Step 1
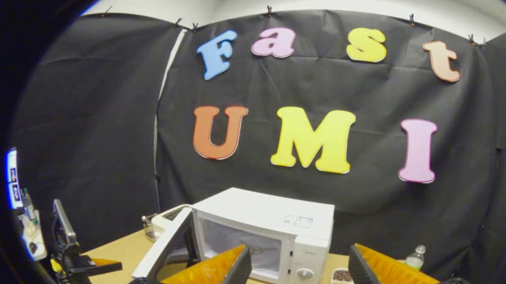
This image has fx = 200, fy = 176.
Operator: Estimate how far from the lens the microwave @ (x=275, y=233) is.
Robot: 426 mm from the camera.
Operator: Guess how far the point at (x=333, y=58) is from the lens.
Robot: It's 823 mm away.
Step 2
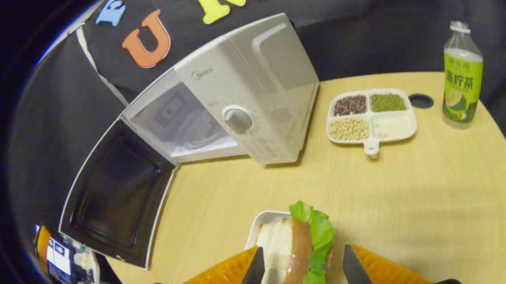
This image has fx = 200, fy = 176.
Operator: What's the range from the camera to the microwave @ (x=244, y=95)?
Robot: Close to 233 mm.
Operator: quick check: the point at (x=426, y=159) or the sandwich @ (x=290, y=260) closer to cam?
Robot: Should be the sandwich @ (x=290, y=260).
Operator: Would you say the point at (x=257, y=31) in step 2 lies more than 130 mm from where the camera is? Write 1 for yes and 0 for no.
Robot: 1
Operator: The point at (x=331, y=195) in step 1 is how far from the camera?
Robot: About 762 mm.
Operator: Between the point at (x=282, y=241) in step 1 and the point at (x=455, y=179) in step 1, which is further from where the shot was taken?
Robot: That would be the point at (x=455, y=179) in step 1.
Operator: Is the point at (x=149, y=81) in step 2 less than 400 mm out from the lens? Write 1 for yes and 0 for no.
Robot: 0
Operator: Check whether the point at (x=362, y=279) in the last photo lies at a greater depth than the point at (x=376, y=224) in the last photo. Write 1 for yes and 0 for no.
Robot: 0
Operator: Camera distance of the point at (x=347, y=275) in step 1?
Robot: 455 mm, roughly.
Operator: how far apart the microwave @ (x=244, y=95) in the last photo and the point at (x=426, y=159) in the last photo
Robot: Looks like 265 mm.
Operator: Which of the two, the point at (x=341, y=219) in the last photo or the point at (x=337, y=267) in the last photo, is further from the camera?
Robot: The point at (x=341, y=219) in the last photo.
